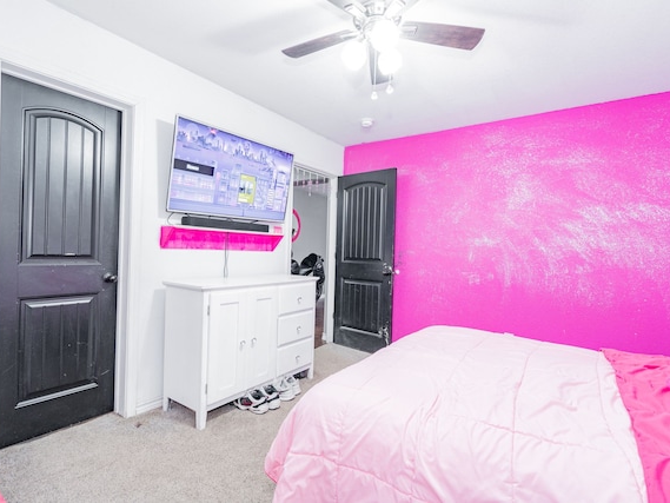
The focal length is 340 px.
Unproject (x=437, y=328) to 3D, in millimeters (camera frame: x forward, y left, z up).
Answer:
(2213, -680, -507)

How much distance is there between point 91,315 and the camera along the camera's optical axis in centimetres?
214

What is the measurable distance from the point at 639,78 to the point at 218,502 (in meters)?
3.61

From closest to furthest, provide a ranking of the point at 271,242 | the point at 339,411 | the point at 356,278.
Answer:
the point at 339,411 < the point at 271,242 < the point at 356,278

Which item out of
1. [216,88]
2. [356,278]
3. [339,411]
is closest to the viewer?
[339,411]

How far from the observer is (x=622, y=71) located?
2.23 m

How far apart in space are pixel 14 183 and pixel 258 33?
5.11 ft

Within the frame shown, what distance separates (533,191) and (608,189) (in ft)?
1.72

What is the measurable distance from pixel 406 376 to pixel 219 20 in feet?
6.95

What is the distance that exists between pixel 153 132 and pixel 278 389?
2.02 meters

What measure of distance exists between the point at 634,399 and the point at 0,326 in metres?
2.86

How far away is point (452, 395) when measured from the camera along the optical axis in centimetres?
121

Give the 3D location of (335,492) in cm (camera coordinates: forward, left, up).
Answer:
(109, 0, -78)

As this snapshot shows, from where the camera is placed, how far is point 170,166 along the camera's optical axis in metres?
2.35

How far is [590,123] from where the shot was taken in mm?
2747

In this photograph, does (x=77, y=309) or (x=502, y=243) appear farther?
(x=502, y=243)

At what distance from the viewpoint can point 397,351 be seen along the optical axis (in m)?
1.69

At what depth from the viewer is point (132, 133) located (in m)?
2.20

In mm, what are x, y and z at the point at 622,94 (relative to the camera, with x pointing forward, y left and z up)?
(2551, -2222, 1209)

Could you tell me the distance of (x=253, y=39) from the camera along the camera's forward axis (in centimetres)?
208

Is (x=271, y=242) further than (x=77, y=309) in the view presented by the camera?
Yes

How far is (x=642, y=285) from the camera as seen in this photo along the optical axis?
2.55m

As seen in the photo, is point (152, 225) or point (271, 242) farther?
point (271, 242)
